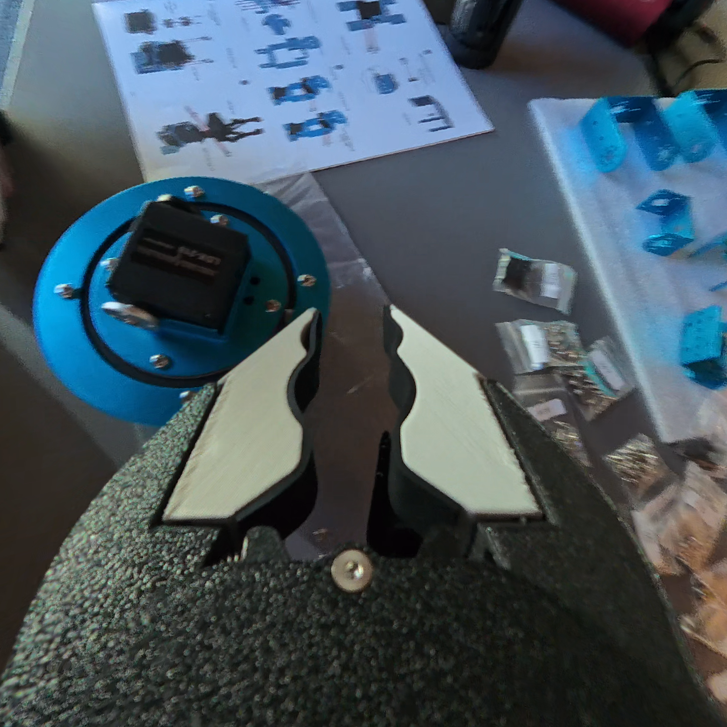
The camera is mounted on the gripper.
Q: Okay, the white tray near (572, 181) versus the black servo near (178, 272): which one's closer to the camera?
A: The black servo.
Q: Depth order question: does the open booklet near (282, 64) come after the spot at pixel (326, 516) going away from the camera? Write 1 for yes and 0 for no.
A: 1
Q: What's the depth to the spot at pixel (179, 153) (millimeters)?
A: 254 mm.
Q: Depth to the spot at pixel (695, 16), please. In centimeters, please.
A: 36.8 cm.
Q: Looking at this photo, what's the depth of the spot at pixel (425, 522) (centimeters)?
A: 7.3 cm.
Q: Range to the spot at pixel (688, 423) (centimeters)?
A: 25.4 cm.
